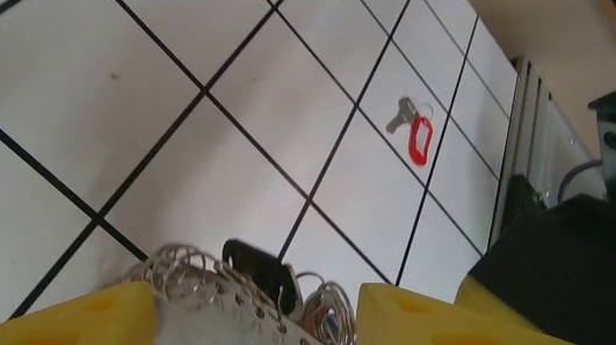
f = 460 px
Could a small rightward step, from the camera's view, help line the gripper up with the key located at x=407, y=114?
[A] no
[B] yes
[B] yes

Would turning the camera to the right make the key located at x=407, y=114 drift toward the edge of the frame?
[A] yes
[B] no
[B] no

